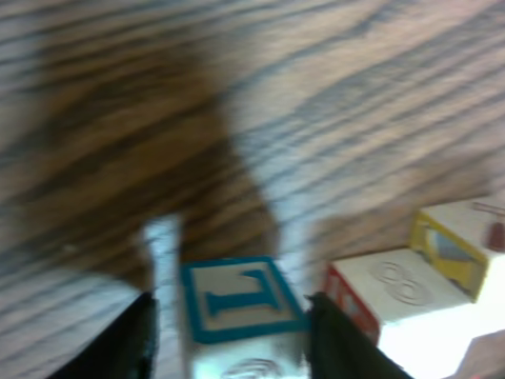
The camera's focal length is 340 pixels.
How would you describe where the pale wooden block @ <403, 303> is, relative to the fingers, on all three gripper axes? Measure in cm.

right 5.0 centimetres, then up 0.2 centimetres, then forward 0.1 centimetres

